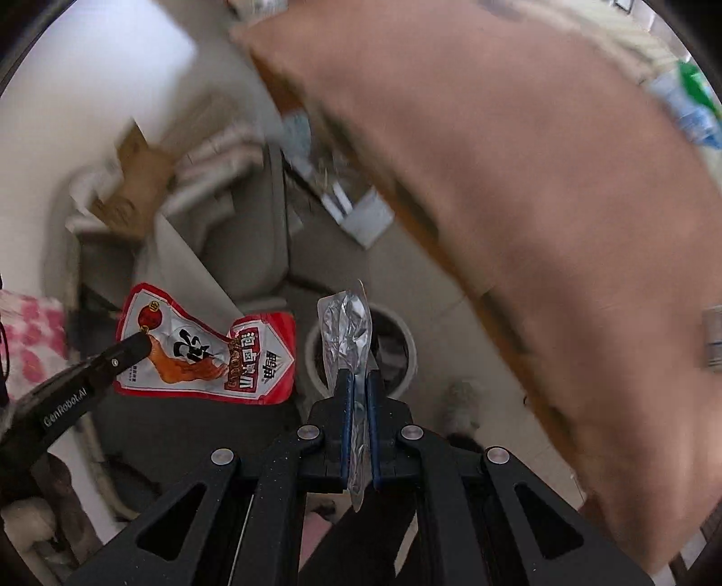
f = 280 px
Q1. Now determine: the spot at pixel column 266, row 97 or the spot at pixel column 201, row 210, which is farther from the camera? Reply in plain English.
A1. It would be the spot at pixel column 266, row 97.

Q2. Now determine: the spot at pixel column 576, row 367 or the spot at pixel column 473, row 375, which is farther from the camera? Reply in plain English.
A2. It would be the spot at pixel column 473, row 375.

Q3. Now determine: the spot at pixel column 534, row 195 or the spot at pixel column 392, row 116, which is farther from the camera? Reply in plain English.
A3. It would be the spot at pixel column 392, row 116.

Q4. please estimate depth for the spot at pixel column 559, row 148
Measure in cm. Reply in plain English.
A4. It's 11.1 cm away.

